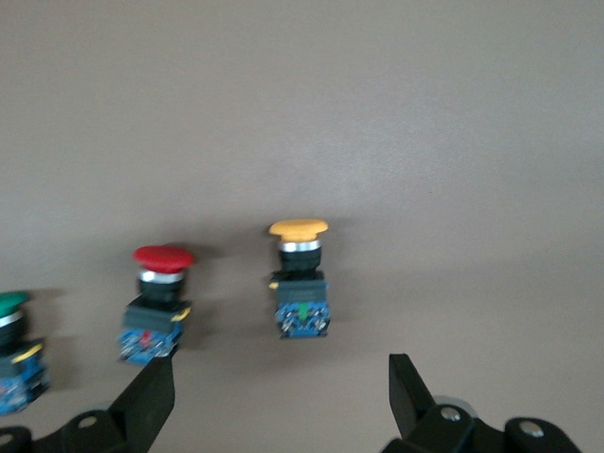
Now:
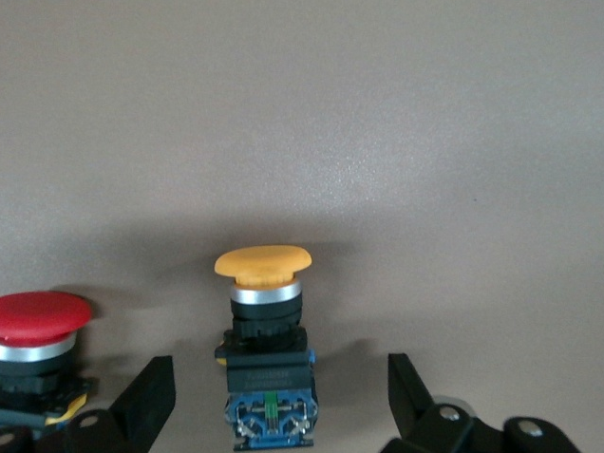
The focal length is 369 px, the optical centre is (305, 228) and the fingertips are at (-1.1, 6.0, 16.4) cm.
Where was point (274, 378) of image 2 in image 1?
[305, 294]
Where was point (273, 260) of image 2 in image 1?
[304, 226]
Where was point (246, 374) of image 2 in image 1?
[289, 292]
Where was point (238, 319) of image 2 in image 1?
[284, 260]
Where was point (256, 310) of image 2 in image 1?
[294, 255]
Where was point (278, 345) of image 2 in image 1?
[307, 275]
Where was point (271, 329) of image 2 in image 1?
[303, 266]
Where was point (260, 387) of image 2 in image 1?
[297, 299]
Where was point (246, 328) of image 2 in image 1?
[288, 265]
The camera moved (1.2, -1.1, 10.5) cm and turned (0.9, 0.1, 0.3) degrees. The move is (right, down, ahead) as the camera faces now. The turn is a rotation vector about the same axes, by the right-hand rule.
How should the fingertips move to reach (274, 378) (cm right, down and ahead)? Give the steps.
In image 1: (305, 294)
Lens distortion: small
Corrected for the turn = (305, 294) rotated by (-0.9, -0.1, -0.3) degrees = (305, 300)
Parallax in y = 300 - 378 = -78 px
Pixels from centre = 300 - 228 = 72 px
Depth = (focal length · move down - pixels from centre · move ahead) / parallax = (369 · (-1.1) - 72 · 10.5) / (-78) = (-405.9 - 756) / (-78) = -1161.9 / (-78) = 14.9 cm
Right of the camera = (x - centre x) · depth / focal length = (274 - 305) · 14.9 / 369 = -1.3 cm
Down from the camera = (y - centre y) · depth / focal length = (378 - 228) · 14.9 / 369 = 6.1 cm
Offset = (right, down, depth) - fingertips = (-1.3, 6.1, 14.9) - (-1.1, 6.0, 16.4) = (-0.2, 0.1, -1.5) cm
Between the fingers? yes
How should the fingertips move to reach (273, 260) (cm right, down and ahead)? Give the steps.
In image 1: (304, 226)
Lens distortion: small
Corrected for the turn = (304, 226) rotated by (-0.9, -0.1, -0.3) degrees = (303, 232)
Parallax in x = 303 - 273 = 30 px
Pixels from centre = 303 - 305 = -2 px
Depth = (focal length · move right - pixels from centre · move ahead) / parallax = (369 · 1.2 - (-2) · 10.5) / 30 = (442.8 - (-21)) / 30 = 463.8 / 30 = 15.5 cm
Right of the camera = (x - centre x) · depth / focal length = (273 - 305) · 15.5 / 369 = -1.3 cm
Down from the camera = (y - centre y) · depth / focal length = (260 - 228) · 15.5 / 369 = 1.3 cm
Offset = (right, down, depth) - fingertips = (-1.3, 1.3, 15.5) - (-1.1, 6.0, 16.4) = (-0.2, -4.7, -0.9) cm
Between the fingers? no
